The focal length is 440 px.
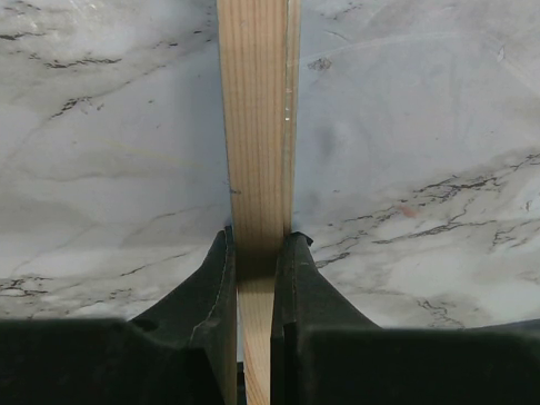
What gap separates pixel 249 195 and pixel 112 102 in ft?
0.14

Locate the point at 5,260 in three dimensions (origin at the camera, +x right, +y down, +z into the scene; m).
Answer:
(-0.090, 0.020, 0.150)

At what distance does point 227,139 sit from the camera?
11.8cm

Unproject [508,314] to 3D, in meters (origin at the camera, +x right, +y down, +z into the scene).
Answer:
(0.119, 0.056, 0.213)

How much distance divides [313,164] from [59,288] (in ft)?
0.34

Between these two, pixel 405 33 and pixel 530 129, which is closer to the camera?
pixel 405 33

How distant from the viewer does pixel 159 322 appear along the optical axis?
3.01 inches

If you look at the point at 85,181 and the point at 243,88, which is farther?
the point at 85,181

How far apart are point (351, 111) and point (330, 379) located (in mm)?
100

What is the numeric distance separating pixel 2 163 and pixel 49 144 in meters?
0.01

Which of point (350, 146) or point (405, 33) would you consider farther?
point (350, 146)

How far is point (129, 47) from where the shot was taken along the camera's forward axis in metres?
0.10

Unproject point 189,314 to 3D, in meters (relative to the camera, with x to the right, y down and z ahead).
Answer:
(-0.015, 0.020, 0.081)

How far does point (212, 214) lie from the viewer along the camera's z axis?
0.15 m

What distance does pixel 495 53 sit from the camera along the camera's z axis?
0.381 ft

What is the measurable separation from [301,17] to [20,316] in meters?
0.15

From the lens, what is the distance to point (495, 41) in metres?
0.11

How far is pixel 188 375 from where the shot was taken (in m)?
0.05

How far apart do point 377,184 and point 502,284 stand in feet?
0.32

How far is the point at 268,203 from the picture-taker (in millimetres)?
127

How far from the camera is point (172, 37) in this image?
0.343ft
